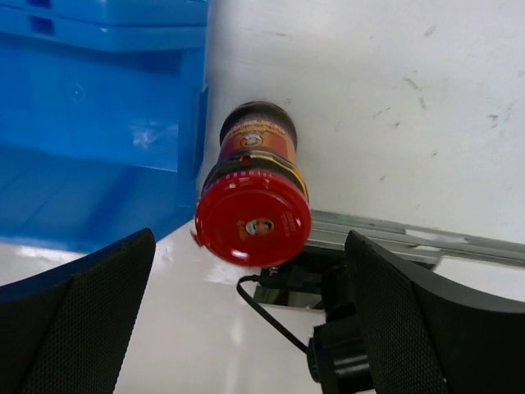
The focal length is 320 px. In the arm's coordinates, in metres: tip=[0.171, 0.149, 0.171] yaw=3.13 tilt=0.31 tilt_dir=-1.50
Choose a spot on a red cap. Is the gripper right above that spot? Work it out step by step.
Red cap: pixel (252, 217)
Spot straight below the gripper: (252, 204)
Gap right in the image ≈ 0.000 m
Gap up in the image ≈ -0.008 m
Image right, in the arm's axes = (cos(yaw), sin(yaw)) = (cos(3.13), sin(3.13)) = (-1.000, 0.012)
Image up, in the arm's axes = (-sin(yaw), cos(yaw)) = (-0.012, -1.000)
Move = gap right · image right + gap up · image up = 0.000 · (-1.000, 0.012) + (-0.008) · (-0.012, -1.000) = (0.000, 0.008) m
Goal = tip + move = (0.171, 0.149) + (0.000, 0.008) = (0.171, 0.157) m
Length of the move = √(0.000² + 0.008²) = 0.008 m
Lined up (within 0.02 m)? 0.008 < 0.02, so yes
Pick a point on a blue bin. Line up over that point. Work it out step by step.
Blue bin: pixel (102, 115)
Spot straight below the gripper: (252, 204)
Gap right in the image ≈ -0.140 m
Gap up in the image ≈ 0.004 m
Image right, in the arm's axes = (cos(yaw), sin(yaw)) = (cos(3.13), sin(3.13)) = (-1.000, 0.012)
Image up, in the arm's axes = (-sin(yaw), cos(yaw)) = (-0.012, -1.000)
Move = gap right · image right + gap up · image up = -0.140 · (-1.000, 0.012) + 0.004 · (-0.012, -1.000) = (0.140, -0.006) m
Goal = tip + move = (0.171, 0.149) + (0.140, -0.006) = (0.311, 0.143) m
Length of the move = √(0.140² + (-0.006)²) = 0.140 m
Lined up already (within 0.02 m)? 0.140 ≥ 0.02, so no
